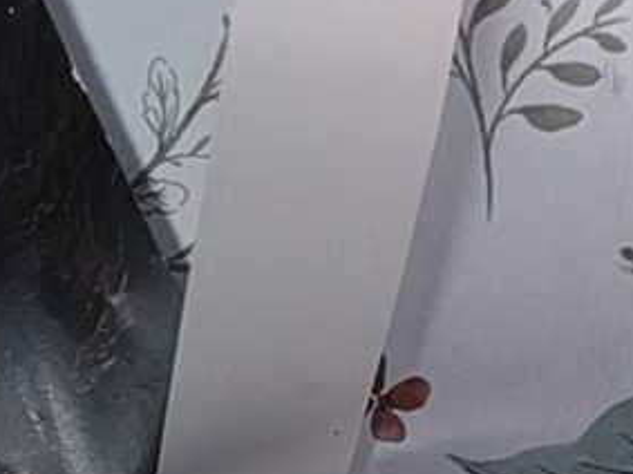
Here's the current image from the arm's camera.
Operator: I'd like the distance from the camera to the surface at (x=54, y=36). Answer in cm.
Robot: Looks like 11 centimeters.
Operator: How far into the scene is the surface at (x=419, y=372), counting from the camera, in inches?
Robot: The camera is 4 inches from the surface at (x=419, y=372).
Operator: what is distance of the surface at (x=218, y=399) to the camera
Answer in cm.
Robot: Estimated at 10 centimeters.
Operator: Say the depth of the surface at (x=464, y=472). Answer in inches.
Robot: About 4 inches.
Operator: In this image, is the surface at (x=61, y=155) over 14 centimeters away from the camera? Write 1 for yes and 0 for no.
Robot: 0
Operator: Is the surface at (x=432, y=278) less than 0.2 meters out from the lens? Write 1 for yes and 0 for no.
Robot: 1
